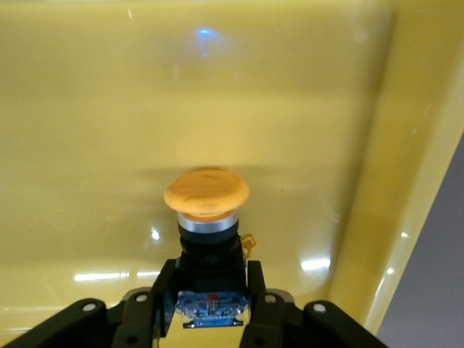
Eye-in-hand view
In this picture, how far from the camera is the yellow button @ column 204, row 193?
About 12.5 centimetres

Is the yellow button @ column 204, row 193's width under 2.3 centimetres?
No

What depth would a depth sensor at the camera report for the yellow tray @ column 329, row 101?
About 13.4 centimetres

Please estimate how far the yellow tray @ column 329, row 101 lies from the yellow button @ column 204, row 193.
About 7.4 centimetres

